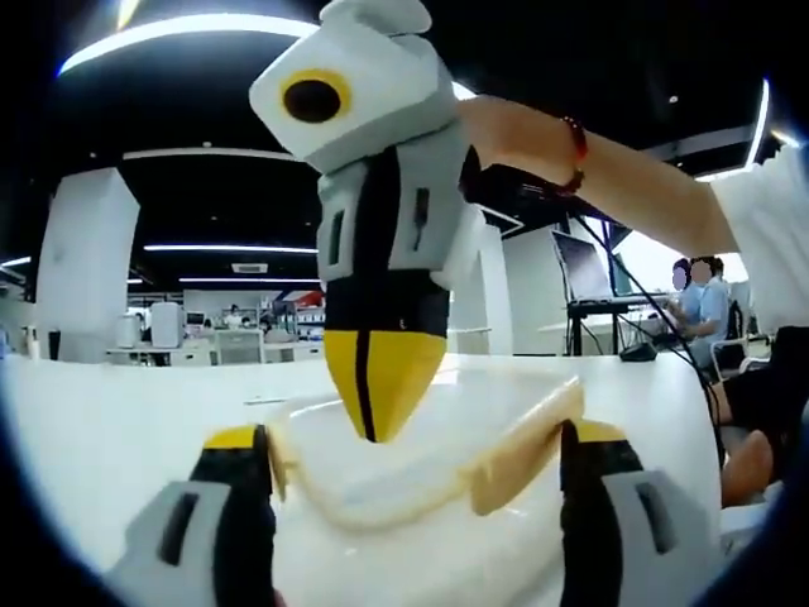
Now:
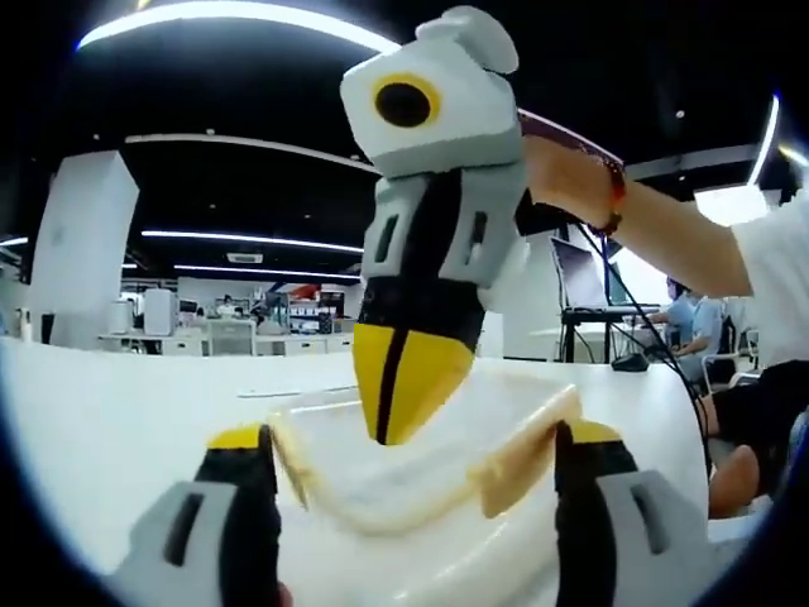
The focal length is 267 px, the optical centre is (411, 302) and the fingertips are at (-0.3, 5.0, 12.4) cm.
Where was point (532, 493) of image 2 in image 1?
[530, 491]
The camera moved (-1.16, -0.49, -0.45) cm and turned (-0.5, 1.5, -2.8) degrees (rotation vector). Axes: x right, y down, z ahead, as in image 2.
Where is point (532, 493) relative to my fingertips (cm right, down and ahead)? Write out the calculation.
In image 1: (530, 491)
Lens distortion: too large to triangulate
Estimated depth: about 14.5 cm
Right of the camera: about 9.1 cm
Down from the camera: about 14.3 cm
From the fingertips = (right, down, depth) - fingertips = (9.1, 14.3, 14.5) - (-0.3, 5.0, 12.4) = (9.4, 9.3, 2.1) cm
Would the fingertips close on that exact spot? no
